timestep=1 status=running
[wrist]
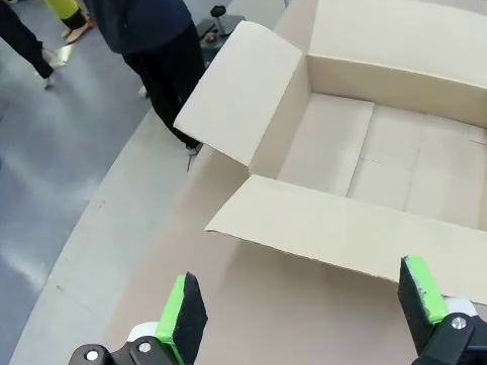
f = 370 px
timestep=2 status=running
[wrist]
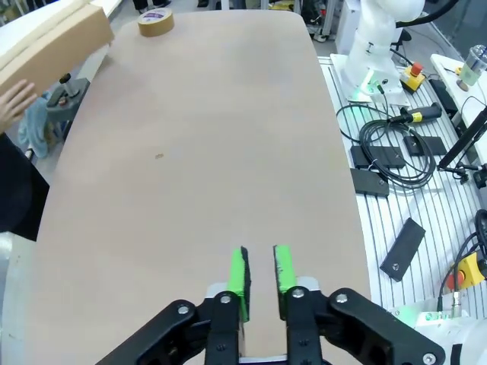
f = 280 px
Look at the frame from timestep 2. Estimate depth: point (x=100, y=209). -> About 0.438 m
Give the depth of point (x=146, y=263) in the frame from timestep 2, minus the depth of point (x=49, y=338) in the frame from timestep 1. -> -0.958 m
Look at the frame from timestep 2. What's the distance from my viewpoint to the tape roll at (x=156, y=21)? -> About 0.707 m
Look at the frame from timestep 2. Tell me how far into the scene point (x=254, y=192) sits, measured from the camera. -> About 0.486 m
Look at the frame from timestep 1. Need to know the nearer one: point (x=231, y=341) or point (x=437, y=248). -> Point (x=437, y=248)
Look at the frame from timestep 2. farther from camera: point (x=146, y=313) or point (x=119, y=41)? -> Point (x=119, y=41)
